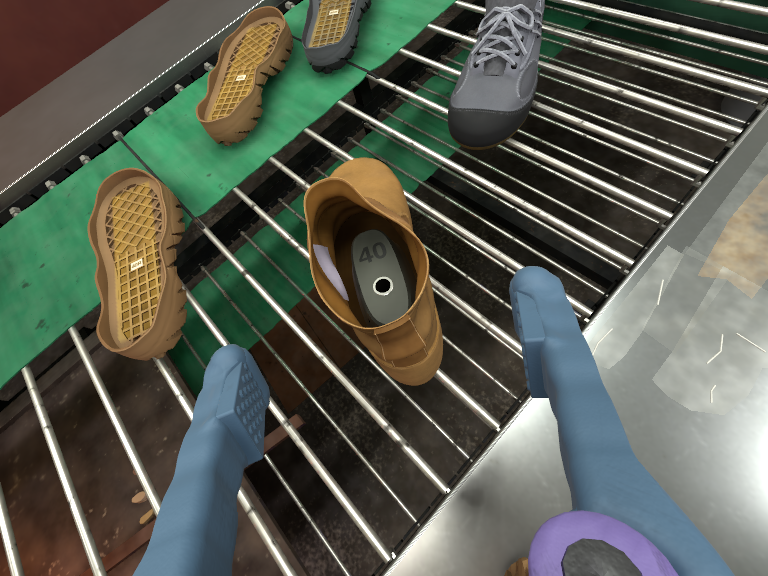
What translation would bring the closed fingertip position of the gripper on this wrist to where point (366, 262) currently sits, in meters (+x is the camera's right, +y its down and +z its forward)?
(-0.013, -0.039, 0.126)

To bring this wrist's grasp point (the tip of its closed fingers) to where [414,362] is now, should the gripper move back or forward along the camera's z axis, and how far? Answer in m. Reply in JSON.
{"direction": "forward", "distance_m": 0.133}

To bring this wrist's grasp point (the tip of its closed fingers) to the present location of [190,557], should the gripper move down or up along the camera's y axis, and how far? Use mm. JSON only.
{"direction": "down", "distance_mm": 33}

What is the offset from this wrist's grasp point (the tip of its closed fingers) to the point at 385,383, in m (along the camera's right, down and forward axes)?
(0.006, 0.281, 0.925)

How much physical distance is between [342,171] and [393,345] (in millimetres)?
245

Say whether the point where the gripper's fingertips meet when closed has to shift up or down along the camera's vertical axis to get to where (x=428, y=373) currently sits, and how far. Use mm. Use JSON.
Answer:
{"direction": "down", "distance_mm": 56}

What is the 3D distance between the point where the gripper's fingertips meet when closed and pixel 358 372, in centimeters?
99.3

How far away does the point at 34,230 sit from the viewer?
545mm

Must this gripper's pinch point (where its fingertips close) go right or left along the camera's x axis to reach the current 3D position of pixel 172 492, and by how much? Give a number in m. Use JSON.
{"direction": "left", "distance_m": 0.049}

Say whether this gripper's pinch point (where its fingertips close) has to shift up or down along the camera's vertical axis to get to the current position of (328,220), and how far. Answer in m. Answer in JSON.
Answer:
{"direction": "up", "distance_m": 0.075}

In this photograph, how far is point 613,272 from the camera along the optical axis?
0.825m

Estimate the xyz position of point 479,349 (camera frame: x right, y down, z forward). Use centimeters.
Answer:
(29.6, 19.1, 104.6)

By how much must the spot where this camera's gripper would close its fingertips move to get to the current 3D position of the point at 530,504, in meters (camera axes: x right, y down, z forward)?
(0.112, 0.145, 0.122)

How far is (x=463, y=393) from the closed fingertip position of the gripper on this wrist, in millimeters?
214

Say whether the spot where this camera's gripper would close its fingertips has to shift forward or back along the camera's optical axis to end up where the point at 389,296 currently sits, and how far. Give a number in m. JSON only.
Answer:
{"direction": "forward", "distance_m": 0.111}

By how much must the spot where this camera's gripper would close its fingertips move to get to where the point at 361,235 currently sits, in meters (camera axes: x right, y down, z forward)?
(-0.017, -0.062, 0.138)

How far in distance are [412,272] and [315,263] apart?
3.38 inches

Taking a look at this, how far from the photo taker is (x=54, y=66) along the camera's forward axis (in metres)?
1.234

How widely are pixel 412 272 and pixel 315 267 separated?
0.285 feet

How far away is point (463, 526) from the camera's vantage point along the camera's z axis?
25.9cm
